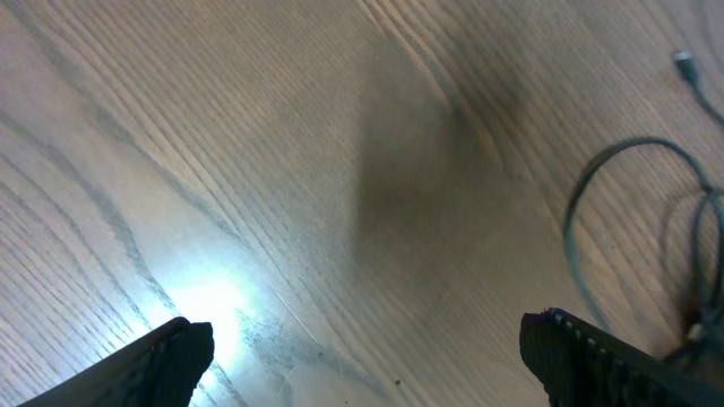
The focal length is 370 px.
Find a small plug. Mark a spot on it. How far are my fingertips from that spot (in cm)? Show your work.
Where the fingertips would meet: at (360, 334), depth ≈ 9.5 cm
Small plug: at (684, 62), depth ≈ 31.4 cm
Ahead = object depth - fingertip depth = 31.4 - 9.5 = 21.9 cm
Right of the fingertips ≈ 27.8 cm
Down from the fingertips ≈ -15.6 cm
Distance = sqrt(ahead^2 + right^2 + down^2) = sqrt(21.9^2 + 27.8^2 + (-15.6)^2) = 38.7 cm
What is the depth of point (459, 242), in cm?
27.9
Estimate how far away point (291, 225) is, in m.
0.264
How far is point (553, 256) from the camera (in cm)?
28.8
